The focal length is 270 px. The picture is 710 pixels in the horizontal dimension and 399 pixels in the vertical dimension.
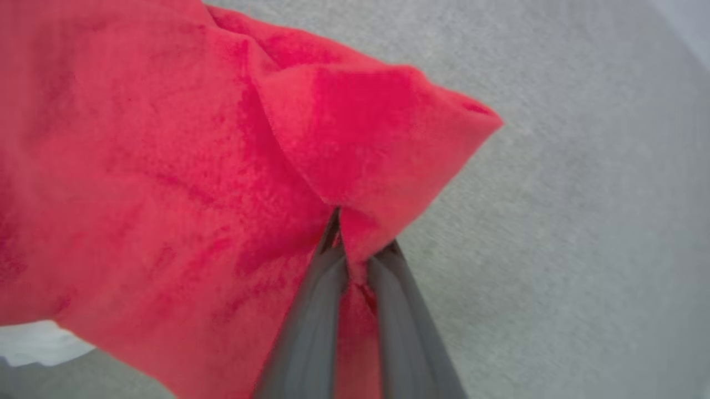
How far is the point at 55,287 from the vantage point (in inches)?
4.38

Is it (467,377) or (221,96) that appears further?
(467,377)

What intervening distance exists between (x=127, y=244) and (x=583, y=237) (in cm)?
25.6

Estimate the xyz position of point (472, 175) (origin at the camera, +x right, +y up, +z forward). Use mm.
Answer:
(68, 12, 156)

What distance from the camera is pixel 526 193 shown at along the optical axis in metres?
0.16

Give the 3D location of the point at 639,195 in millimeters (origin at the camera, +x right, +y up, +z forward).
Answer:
(207, 1, 189)

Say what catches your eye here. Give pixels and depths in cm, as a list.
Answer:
- garment [166,165]: 12.3 cm

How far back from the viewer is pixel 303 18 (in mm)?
138

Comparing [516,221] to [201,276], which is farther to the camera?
[516,221]

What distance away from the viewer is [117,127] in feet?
0.39

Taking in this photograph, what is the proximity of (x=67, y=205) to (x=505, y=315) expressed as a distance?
0.23m

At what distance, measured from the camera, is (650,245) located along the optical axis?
7.51 inches

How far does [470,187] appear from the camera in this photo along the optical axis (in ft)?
0.51

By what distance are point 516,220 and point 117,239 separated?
206mm

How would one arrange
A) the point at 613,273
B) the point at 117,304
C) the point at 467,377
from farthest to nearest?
the point at 613,273
the point at 467,377
the point at 117,304

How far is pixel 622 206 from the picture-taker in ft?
0.60

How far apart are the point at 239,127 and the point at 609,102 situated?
0.24 meters

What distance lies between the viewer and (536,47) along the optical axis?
0.17m
